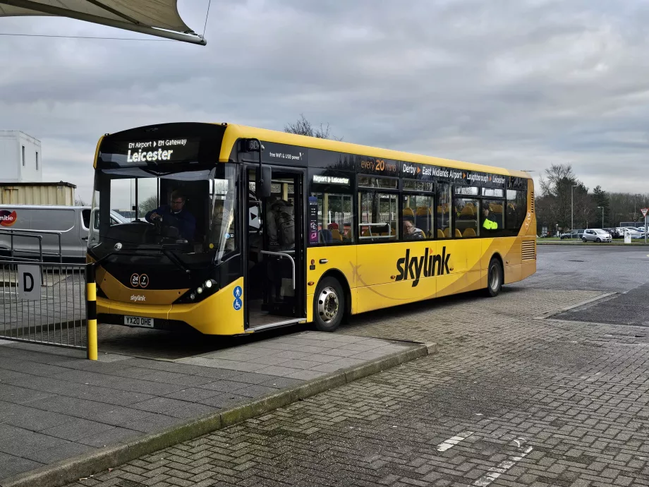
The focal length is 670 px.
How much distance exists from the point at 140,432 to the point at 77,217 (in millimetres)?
18680

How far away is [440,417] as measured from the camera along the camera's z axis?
6219mm

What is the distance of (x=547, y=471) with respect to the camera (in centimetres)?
480

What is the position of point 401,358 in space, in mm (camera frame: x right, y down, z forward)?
(993, 1488, 8664)

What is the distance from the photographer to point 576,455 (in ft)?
16.8

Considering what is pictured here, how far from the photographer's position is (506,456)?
512cm

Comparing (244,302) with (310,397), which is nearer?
(310,397)

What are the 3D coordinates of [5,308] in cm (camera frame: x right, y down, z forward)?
(-459, 93, 959)

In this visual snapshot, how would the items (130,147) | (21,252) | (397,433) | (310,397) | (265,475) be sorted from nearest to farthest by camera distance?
(265,475) < (397,433) < (310,397) < (130,147) < (21,252)

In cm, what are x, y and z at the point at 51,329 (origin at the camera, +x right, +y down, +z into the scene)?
(-377, 118, 921)

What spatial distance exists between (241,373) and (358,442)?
228 cm

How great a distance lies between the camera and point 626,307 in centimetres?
1486

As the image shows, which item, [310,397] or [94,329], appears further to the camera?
[94,329]

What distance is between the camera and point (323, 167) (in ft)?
36.3

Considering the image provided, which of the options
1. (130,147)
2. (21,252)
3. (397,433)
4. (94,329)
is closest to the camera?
(397,433)

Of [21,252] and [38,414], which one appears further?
[21,252]

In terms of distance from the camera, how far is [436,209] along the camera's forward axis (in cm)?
1438

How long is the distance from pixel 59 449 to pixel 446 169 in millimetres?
11537

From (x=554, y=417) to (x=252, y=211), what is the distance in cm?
571

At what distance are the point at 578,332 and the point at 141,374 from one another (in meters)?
7.45

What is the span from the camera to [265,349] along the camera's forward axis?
9.07 metres

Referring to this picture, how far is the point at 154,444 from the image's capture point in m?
5.22

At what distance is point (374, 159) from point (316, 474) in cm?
836
